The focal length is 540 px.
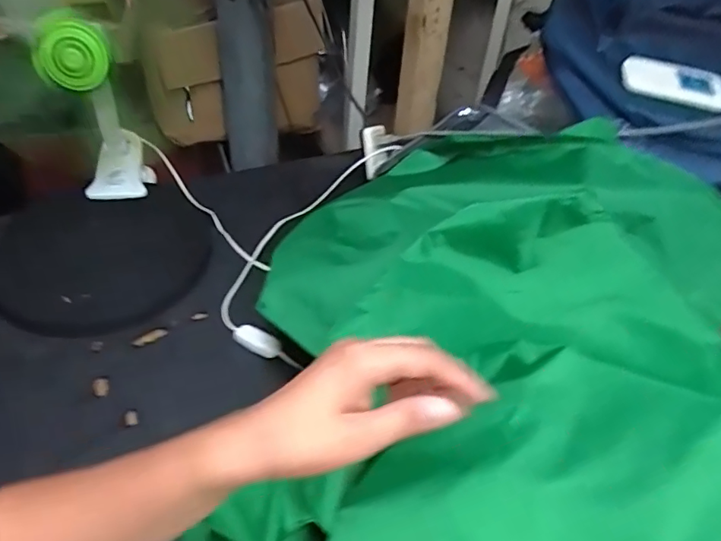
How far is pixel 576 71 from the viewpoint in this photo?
709 millimetres

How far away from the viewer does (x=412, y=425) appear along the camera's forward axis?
0.956 feet

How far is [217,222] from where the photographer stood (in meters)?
0.77

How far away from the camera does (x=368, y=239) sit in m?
0.56

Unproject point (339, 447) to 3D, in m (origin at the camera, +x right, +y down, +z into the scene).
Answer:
(-0.011, 0.092, 0.278)

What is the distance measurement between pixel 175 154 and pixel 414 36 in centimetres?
64.6

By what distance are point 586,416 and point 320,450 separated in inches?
10.47

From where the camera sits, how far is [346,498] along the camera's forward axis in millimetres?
401

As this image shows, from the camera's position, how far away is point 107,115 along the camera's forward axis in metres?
0.73

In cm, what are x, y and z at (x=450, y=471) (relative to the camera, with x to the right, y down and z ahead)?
(6.8, 15.4, 41.9)

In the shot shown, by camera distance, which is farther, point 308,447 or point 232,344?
point 232,344

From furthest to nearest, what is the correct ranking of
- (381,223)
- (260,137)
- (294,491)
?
(260,137) > (381,223) > (294,491)

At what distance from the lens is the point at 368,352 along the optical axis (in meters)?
0.29

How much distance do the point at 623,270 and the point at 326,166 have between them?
56.2cm

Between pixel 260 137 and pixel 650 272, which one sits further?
pixel 260 137

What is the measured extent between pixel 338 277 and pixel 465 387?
25.8 centimetres

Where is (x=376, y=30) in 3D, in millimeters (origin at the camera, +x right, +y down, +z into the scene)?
(34, -537, 1211)

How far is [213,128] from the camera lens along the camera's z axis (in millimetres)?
1328

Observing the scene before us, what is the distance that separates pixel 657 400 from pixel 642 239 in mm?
167

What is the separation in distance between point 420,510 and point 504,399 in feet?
0.35

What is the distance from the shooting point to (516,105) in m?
0.81

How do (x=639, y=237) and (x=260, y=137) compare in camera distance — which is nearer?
(x=639, y=237)

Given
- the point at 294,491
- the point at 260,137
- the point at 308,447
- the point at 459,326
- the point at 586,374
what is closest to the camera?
the point at 308,447
